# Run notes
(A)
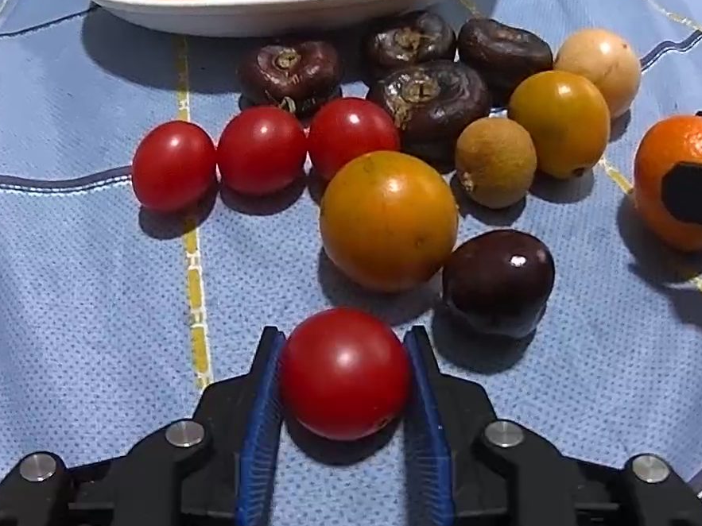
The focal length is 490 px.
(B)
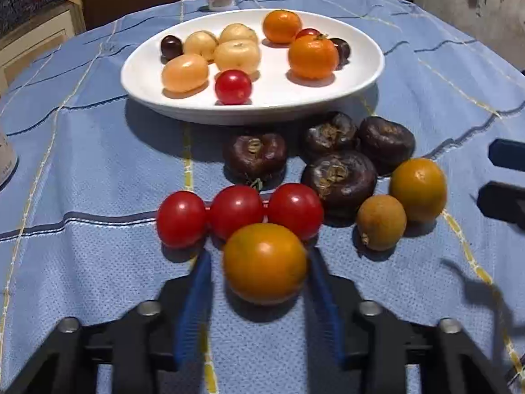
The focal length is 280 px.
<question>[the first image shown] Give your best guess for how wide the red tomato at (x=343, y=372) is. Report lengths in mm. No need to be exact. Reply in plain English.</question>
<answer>About 29 mm.</answer>
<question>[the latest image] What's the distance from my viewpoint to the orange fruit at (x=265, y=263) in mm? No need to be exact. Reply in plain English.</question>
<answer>About 106 mm from the camera.</answer>
